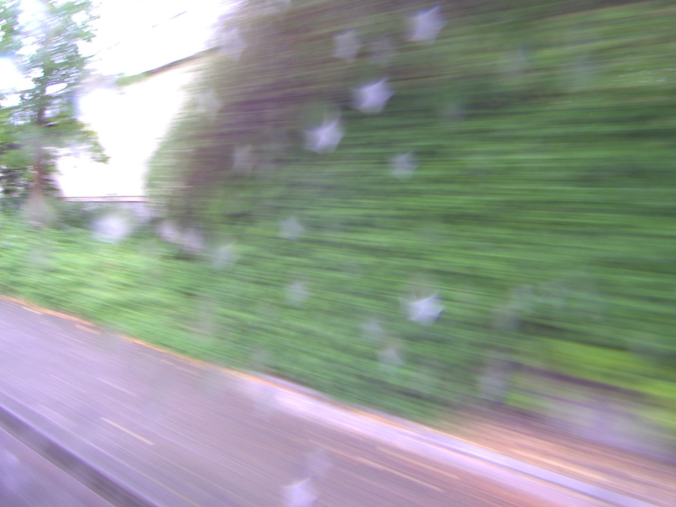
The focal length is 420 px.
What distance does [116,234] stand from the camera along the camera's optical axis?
10.9 metres

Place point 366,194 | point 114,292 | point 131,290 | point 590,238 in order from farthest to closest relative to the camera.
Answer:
1. point 131,290
2. point 114,292
3. point 366,194
4. point 590,238

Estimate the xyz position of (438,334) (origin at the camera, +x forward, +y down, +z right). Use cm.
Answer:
(343, 64, 82)

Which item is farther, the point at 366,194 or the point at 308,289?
the point at 308,289

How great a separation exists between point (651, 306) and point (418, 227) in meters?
1.67

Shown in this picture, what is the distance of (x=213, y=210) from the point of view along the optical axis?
5.94 meters

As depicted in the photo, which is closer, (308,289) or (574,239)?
(574,239)

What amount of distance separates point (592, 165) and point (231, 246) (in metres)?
3.87

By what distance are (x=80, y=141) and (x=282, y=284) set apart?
8.30 metres

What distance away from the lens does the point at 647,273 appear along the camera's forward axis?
2911 millimetres

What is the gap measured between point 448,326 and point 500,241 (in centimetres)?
76

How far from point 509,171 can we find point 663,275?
118cm

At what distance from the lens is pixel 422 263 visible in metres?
3.53

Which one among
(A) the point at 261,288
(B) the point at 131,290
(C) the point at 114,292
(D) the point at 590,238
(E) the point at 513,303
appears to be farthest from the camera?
(B) the point at 131,290

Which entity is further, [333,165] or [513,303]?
[333,165]

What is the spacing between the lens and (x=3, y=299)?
6923 millimetres

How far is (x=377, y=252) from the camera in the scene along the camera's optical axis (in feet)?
12.1

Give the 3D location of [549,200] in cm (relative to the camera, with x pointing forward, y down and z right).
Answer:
(303, -36, 148)

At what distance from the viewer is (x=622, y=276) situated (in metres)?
2.96

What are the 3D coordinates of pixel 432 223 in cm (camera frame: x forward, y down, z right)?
(348, -23, 77)

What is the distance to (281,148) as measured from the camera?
4.25 metres

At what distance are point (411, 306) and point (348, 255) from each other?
2.38 feet

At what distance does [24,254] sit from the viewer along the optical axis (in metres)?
7.24
